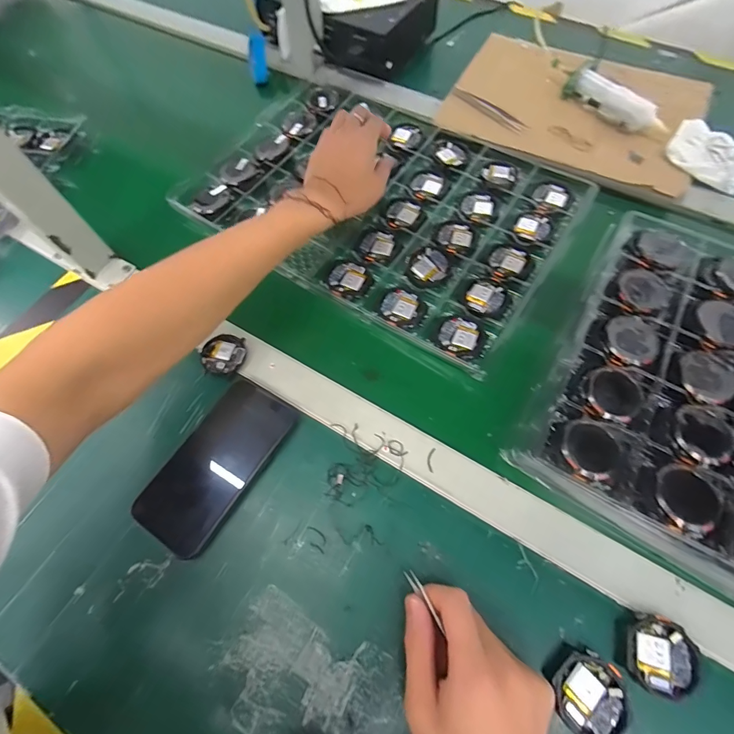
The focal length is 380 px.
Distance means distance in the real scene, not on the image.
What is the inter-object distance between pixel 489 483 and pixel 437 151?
415 millimetres

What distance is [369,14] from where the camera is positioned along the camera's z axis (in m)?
0.54

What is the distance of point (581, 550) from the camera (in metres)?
0.31

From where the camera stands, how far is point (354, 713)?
0.882 feet

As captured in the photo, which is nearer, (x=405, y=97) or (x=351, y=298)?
(x=351, y=298)

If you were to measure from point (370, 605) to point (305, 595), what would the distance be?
2.03 inches

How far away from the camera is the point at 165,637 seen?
29.2 centimetres

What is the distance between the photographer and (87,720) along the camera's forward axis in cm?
27.3

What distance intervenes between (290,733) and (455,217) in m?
0.50

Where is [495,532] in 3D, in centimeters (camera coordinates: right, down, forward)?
(10.7, 13.8, 31.7)

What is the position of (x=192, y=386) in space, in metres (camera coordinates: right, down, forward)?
(-0.172, 0.020, 0.375)

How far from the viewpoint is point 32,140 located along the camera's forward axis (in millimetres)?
536

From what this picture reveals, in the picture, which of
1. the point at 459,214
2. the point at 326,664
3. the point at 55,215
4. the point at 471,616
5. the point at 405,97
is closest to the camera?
the point at 471,616

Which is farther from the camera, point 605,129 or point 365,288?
point 605,129

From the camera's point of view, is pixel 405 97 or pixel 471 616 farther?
pixel 405 97

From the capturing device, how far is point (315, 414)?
0.36m

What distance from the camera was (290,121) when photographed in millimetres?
526

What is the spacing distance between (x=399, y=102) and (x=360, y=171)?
0.26 meters

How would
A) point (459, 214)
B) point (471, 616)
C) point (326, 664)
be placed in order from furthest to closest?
point (459, 214) → point (326, 664) → point (471, 616)

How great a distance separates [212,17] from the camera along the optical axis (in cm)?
108.0

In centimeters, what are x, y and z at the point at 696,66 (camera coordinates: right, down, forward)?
(50.0, -45.7, 57.9)

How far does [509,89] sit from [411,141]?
0.573 ft

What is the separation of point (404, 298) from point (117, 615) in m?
0.38
